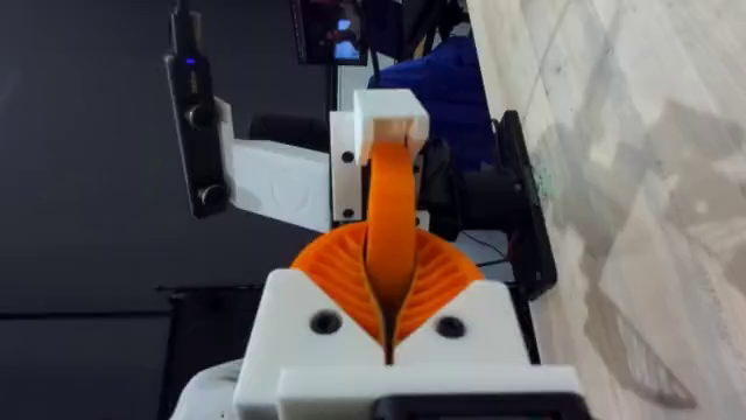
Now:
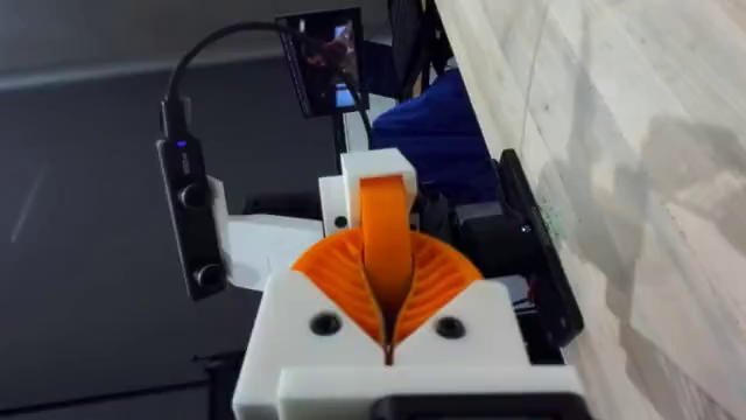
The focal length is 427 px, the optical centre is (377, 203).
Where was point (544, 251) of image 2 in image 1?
[531, 209]
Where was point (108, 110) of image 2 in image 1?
[94, 22]
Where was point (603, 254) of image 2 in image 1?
[588, 215]
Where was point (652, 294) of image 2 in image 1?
[629, 252]
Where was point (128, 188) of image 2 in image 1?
[108, 107]
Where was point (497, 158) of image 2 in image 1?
[497, 118]
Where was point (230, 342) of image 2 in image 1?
[197, 276]
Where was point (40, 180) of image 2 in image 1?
[12, 84]
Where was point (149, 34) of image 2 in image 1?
out of view
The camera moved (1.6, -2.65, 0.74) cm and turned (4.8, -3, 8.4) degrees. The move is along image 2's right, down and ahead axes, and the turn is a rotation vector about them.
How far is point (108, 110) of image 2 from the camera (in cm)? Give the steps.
Match in image 1: (94, 22)
Lens distortion: small
Corrected for the turn = (94, 22) rotated by (-4.8, 3, -8.4) degrees = (113, 106)
Disparity in x = 113 − 108 = 5 px, too small to triangulate
Depth by eye ≈ 258.2 cm
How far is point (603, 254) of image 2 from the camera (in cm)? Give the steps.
Match in image 1: (588, 215)
Lens distortion: small
Corrected for the turn = (588, 215) rotated by (-4.8, 3, -8.4) degrees = (619, 218)
Disparity in y = 218 − 254 = -36 px
Pixels from centre = 218 − 203 = 15 px
Depth = (focal length × move down − pixels from centre × move ahead) / disparity = (427 × (-2.65) − 15 × 0.74) / (-36) = (-1131.55 − 11.1) / (-36) = -1142.65 / (-36) = 31.7 cm
